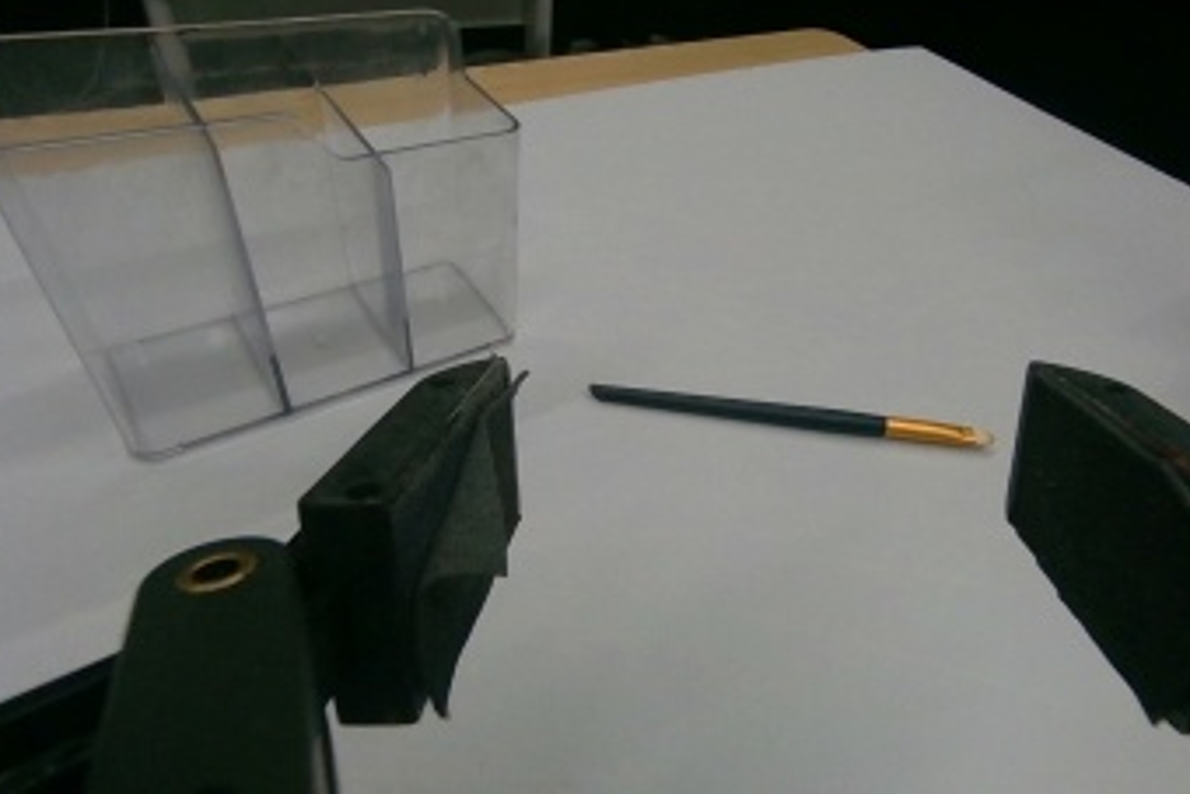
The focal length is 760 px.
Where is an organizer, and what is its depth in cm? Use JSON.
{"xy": [250, 173], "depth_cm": 19.1}
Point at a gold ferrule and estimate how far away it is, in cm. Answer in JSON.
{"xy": [904, 428], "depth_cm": 28.2}
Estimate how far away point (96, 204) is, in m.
0.174
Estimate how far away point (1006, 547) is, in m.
0.254
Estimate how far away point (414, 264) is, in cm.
24.0
